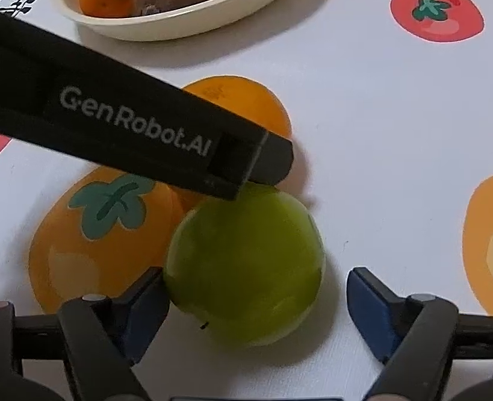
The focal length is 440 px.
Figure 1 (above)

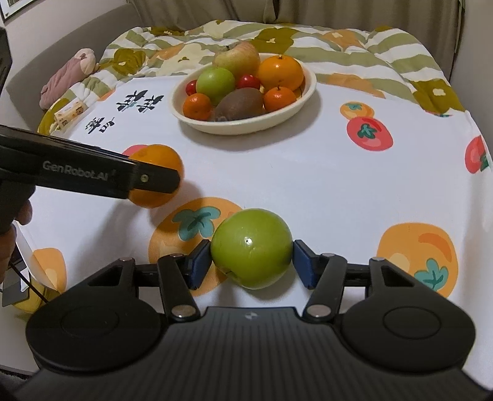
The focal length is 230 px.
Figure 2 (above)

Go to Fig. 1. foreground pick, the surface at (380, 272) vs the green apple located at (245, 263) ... The green apple located at (245, 263).
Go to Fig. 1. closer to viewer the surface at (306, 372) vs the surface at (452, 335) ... The surface at (452, 335).
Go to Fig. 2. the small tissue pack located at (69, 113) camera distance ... 0.740 meters.
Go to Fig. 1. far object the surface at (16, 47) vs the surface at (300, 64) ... The surface at (300, 64).
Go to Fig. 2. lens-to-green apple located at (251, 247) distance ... 0.118 meters.
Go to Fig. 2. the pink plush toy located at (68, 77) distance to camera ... 0.803 meters.
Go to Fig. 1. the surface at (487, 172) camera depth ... 0.181 meters.
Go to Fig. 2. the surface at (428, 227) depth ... 0.162 meters.
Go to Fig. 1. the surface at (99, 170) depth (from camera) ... 0.225 meters.
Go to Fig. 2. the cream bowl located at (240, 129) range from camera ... 0.239 meters.
